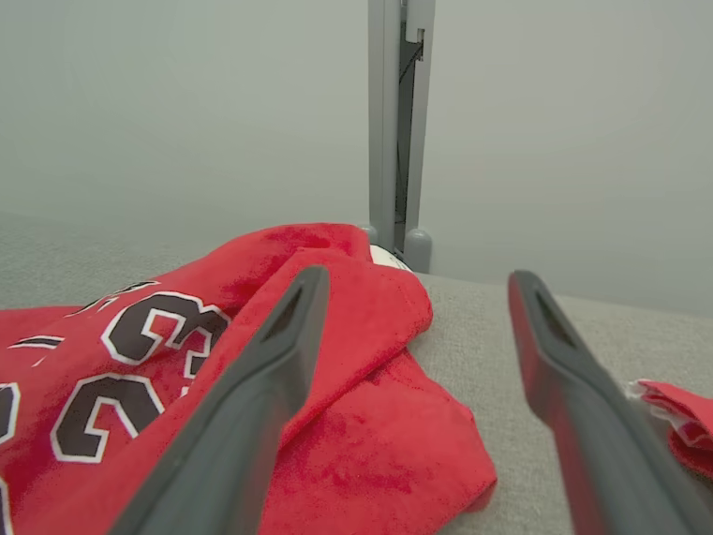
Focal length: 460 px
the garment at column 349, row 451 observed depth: 19 centimetres.
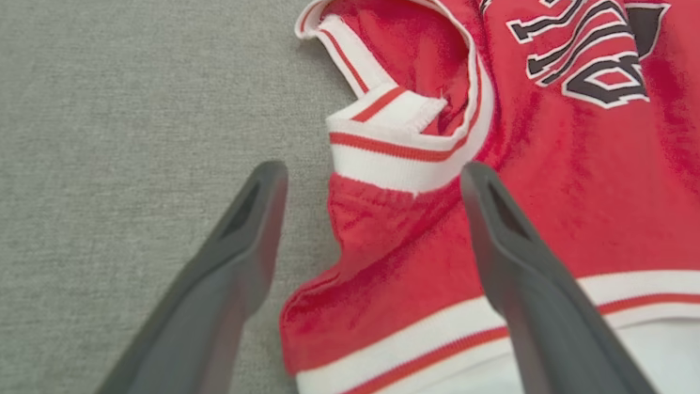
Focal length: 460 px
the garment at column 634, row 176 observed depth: 16 centimetres.
